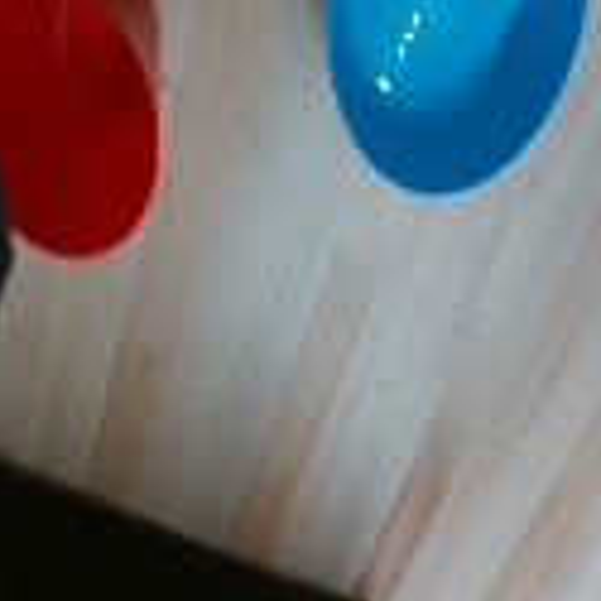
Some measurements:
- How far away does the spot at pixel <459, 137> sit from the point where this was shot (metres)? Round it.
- Depth: 0.32 m.
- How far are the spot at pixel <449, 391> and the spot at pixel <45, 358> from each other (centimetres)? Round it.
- Best guess: 27 cm.
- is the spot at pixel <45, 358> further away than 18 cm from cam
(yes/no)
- yes
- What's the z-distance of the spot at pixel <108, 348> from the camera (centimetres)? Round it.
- 39 cm from the camera.
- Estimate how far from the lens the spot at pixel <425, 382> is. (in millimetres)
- Approximately 396 mm.
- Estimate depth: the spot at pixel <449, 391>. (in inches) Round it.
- That's 16 in.
